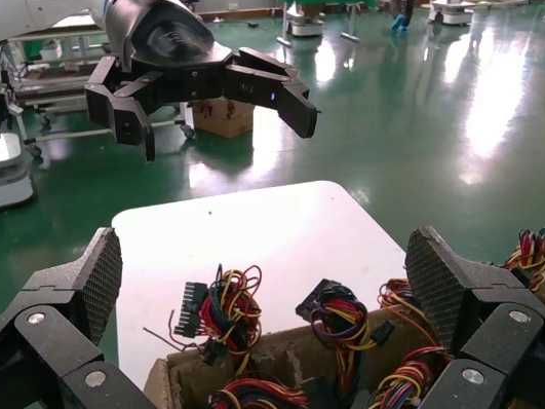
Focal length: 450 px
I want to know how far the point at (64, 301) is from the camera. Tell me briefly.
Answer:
Looking through the camera, the point at (64, 301) is about 10.2 centimetres away.
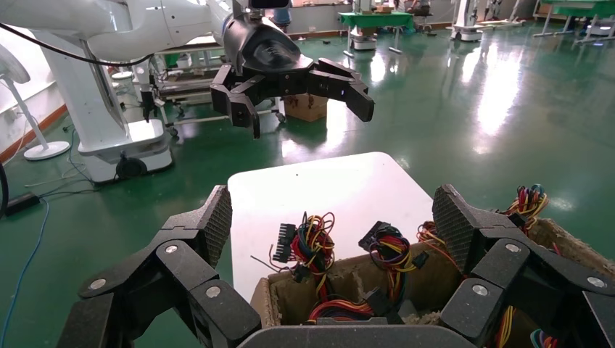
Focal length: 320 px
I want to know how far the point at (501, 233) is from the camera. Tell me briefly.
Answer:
Looking through the camera, the point at (501, 233) is about 10.8 centimetres away.
